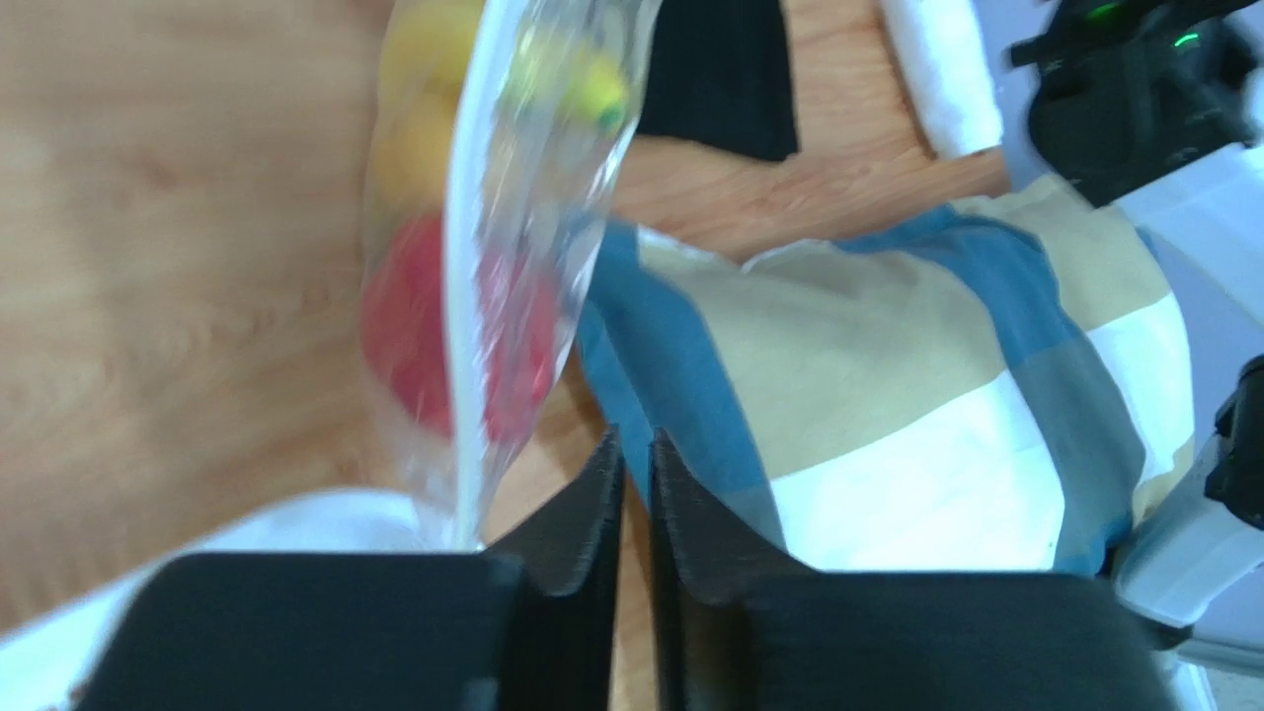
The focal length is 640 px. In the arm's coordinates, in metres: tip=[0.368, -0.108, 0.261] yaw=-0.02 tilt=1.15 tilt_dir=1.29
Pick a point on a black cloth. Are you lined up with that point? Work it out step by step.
Black cloth: at (722, 90)
Going straight down, the gripper lands at: (412, 470)
Error right in the image ≈ 0.206 m
Error up in the image ≈ 0.303 m
Image right, in the arm's axes = (cos(yaw), sin(yaw)) = (cos(-0.02), sin(-0.02)) = (1.000, -0.020)
Image up, in the arm's axes = (-sin(yaw), cos(yaw)) = (0.020, 1.000)
Move = error right × image right + error up × image up = 0.206 × (1.000, -0.020) + 0.303 × (0.020, 1.000) = (0.212, 0.299) m
Goal = tip + move = (0.368, -0.108) + (0.212, 0.299) = (0.580, 0.191) m
Length of the move = √(0.212² + 0.299²) = 0.367 m
Lined up (within 0.02 m)? 0.367 ≥ 0.02, so no
